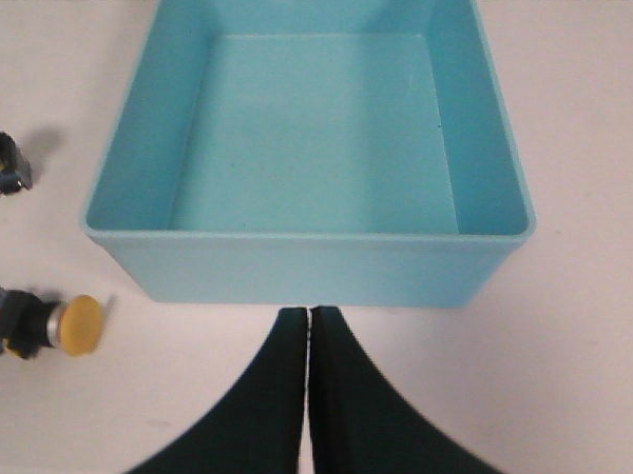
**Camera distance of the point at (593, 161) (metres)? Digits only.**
0.424

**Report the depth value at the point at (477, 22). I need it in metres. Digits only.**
0.356

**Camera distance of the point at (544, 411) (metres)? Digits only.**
0.320

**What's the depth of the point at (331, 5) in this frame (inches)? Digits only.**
18.8

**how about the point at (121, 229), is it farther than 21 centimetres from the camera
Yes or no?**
Yes

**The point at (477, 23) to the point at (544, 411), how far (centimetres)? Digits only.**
25.4

